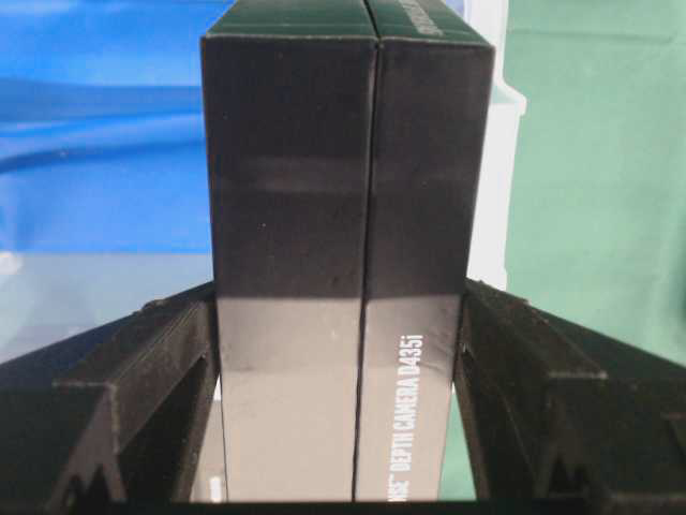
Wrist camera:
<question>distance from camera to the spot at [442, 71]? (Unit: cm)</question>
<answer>11.3</answer>
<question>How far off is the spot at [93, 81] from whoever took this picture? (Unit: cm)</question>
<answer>40.0</answer>
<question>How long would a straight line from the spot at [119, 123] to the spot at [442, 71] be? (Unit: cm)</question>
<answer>33.4</answer>
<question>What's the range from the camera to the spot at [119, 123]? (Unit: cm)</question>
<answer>40.9</answer>
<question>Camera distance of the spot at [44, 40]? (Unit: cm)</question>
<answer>39.3</answer>
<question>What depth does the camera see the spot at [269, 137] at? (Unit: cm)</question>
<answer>11.7</answer>
